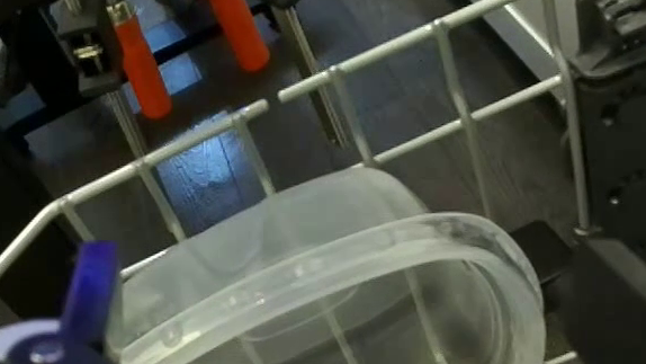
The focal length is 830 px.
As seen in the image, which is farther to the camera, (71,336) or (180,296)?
(180,296)

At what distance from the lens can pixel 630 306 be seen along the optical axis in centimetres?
14.8

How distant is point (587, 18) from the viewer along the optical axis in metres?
0.332

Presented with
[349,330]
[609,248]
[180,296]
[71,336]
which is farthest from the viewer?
[349,330]

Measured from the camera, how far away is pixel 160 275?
0.316m

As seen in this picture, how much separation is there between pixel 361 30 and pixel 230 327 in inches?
52.26

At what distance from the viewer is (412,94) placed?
1.328m

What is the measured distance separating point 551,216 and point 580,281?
0.949 metres

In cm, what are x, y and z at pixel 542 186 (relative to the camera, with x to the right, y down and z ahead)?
(27.7, 0.6, 111.9)

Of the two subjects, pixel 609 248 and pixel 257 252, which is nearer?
pixel 609 248

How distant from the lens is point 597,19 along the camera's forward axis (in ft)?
1.086

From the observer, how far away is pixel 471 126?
13.34 inches

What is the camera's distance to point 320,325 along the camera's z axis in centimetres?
39.3

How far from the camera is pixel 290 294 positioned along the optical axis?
0.259 metres

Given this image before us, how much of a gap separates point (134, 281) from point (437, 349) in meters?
0.150

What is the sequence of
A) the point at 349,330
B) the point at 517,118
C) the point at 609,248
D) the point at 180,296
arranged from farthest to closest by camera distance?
1. the point at 517,118
2. the point at 349,330
3. the point at 180,296
4. the point at 609,248

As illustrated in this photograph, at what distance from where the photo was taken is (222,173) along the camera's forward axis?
54.38 inches

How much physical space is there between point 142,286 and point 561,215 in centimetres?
85.0

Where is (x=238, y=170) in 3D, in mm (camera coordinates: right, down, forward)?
(-142, -19, 1375)

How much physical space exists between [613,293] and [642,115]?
22.9cm

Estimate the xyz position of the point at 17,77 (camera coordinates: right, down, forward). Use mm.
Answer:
(-619, -214, 1610)

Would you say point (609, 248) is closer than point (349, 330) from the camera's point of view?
Yes

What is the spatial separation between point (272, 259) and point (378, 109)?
3.395 ft
